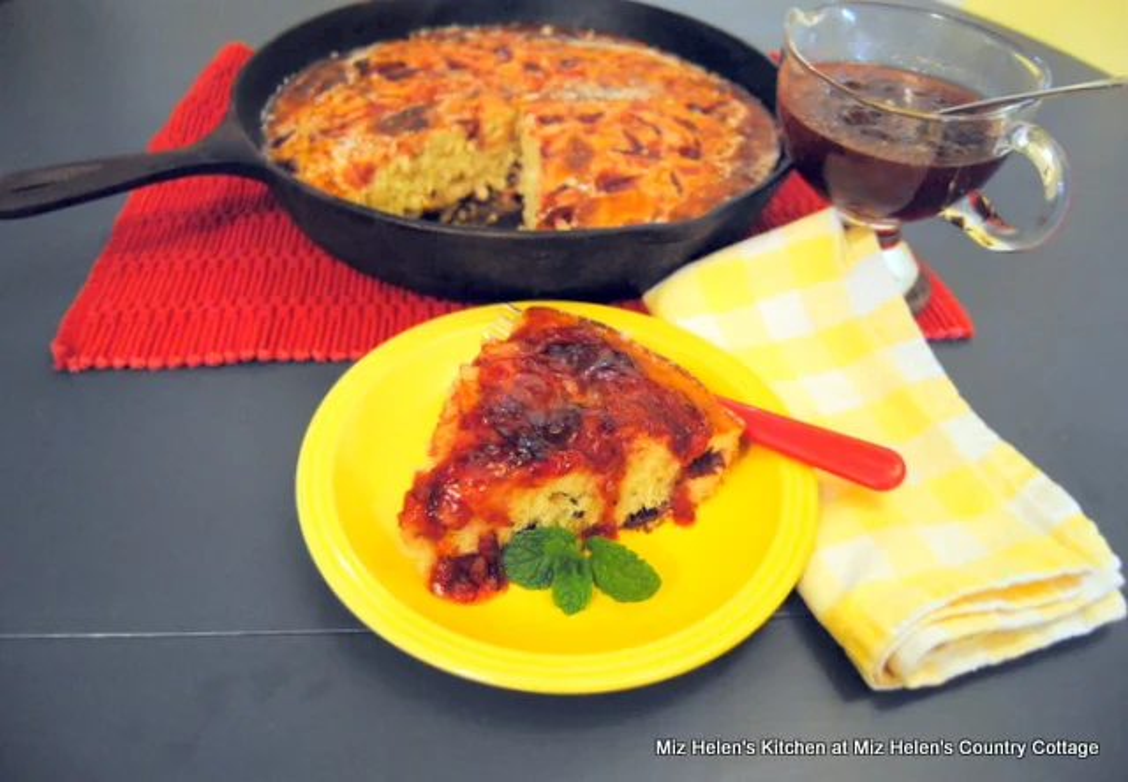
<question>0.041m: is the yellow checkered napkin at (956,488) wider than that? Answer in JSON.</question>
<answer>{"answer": true}</answer>
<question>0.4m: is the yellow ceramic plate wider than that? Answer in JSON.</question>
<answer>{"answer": false}</answer>
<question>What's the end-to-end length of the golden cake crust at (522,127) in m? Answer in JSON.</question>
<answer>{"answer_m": 0.261}</answer>
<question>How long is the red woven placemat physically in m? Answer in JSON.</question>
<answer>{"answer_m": 0.390}</answer>
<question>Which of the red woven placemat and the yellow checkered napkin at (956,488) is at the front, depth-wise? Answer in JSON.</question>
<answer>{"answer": "yellow checkered napkin"}</answer>
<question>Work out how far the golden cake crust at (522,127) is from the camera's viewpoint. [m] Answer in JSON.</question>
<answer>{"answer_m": 0.671}</answer>
